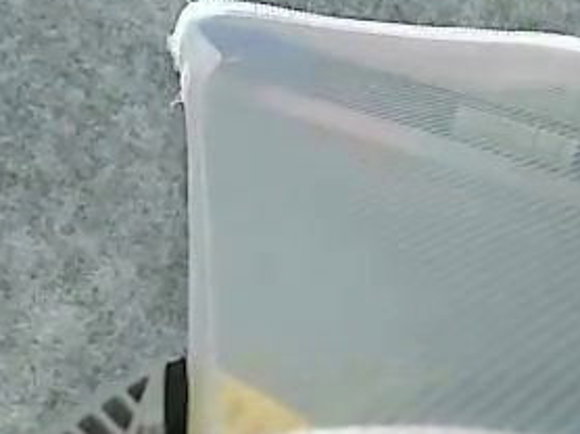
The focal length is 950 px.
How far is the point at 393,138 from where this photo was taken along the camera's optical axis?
20.3 centimetres

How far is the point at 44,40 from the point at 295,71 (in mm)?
88

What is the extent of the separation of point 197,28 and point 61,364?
0.102 meters

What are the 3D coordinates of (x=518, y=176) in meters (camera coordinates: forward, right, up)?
(0.207, 0.049, 0.009)

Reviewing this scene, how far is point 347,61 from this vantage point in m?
0.212

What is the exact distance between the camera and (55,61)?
262 mm

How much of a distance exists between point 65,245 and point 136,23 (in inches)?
2.57

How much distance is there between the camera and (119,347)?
264mm

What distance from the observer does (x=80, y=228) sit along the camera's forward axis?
26.2cm

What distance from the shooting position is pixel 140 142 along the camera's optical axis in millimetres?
266

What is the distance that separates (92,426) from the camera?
84 millimetres

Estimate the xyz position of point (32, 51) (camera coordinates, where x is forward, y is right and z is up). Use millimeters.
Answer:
(261, -71, 46)

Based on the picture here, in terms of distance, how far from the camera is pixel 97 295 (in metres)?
0.263

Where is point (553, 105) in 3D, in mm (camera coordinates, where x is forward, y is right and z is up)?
(215, 58, 25)

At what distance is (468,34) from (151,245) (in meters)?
0.103

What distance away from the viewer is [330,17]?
257mm

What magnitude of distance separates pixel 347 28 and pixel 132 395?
0.169 meters

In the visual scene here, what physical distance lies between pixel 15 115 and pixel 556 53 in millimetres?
143
